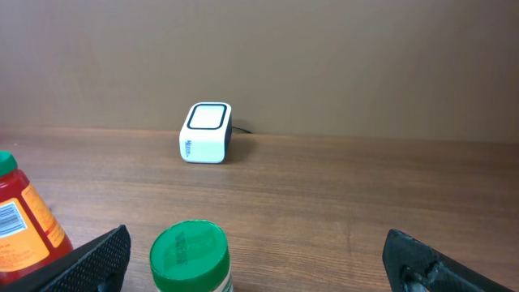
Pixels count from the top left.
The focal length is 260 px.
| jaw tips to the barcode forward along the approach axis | 11.2 centimeters |
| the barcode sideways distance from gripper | 22.1 centimeters to the left |
